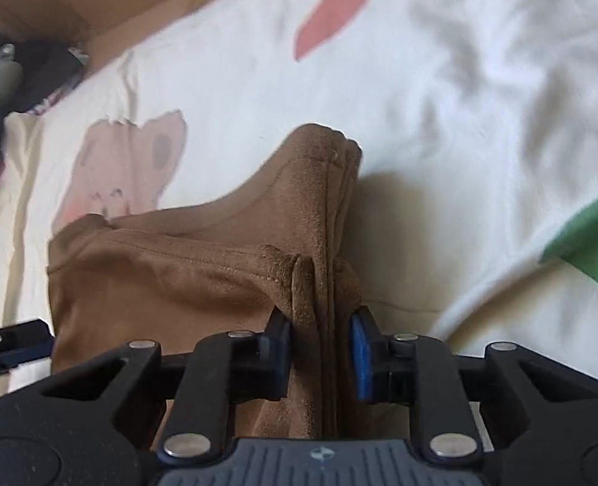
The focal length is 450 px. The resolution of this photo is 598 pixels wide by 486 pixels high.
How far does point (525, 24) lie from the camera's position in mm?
179

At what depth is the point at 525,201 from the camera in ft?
0.511

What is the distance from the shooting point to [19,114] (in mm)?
575

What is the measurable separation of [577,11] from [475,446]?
204 mm

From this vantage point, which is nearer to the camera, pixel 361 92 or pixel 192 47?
pixel 361 92

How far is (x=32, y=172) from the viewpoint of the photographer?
516 millimetres

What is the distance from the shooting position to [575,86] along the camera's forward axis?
156 mm

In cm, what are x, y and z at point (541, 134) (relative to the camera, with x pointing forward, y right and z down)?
(15.9, 9.7, -4.2)

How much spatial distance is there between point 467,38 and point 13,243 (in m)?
0.516

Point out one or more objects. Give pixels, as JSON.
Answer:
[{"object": "brown garment", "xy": [184, 282]}]

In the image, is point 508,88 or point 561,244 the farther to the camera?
point 508,88

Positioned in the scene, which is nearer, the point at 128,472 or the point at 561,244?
the point at 128,472

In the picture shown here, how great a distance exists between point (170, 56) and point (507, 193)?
353 mm

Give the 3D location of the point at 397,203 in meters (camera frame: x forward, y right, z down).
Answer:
(0.198, 0.044, -0.017)

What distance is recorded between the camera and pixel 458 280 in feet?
0.549

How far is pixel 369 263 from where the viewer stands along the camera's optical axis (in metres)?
0.195

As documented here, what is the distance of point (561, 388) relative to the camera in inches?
2.75

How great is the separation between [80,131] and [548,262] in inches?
19.39
